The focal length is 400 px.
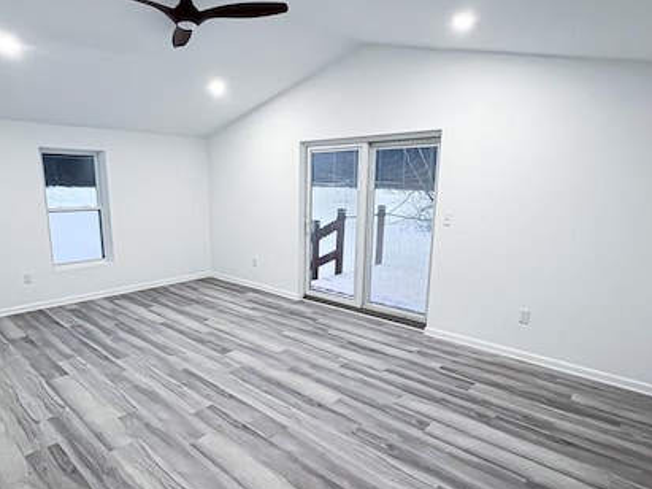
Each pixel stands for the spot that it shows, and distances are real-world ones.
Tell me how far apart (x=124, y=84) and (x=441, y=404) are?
4.04 meters

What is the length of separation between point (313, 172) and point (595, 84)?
9.15ft

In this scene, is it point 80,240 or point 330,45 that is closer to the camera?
point 330,45

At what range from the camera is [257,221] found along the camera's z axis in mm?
5430

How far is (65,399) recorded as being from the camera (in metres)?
2.56

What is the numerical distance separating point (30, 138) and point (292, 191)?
299cm

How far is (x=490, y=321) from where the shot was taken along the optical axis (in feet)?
12.0

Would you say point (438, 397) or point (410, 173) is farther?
point (410, 173)

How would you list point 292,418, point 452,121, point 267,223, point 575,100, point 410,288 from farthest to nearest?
point 267,223, point 410,288, point 452,121, point 575,100, point 292,418

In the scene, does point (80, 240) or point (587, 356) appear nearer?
point (587, 356)

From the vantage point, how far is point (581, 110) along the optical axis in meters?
3.16

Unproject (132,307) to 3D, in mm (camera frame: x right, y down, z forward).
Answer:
(-2332, 760, 4605)

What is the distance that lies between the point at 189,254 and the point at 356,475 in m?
4.65

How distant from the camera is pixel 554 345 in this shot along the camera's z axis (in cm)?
337

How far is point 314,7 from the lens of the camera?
302 cm

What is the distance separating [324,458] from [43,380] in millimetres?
2213

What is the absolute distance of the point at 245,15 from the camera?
255cm

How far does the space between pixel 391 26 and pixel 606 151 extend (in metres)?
1.80

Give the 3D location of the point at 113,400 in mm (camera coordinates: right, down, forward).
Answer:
(-1457, 1070, 2576)

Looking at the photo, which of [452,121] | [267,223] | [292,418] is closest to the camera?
[292,418]

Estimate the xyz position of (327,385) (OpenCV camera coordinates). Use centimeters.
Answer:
(0, 104, 294)

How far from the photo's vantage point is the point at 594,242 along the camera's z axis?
3174 mm

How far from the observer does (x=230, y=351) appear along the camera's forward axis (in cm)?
344
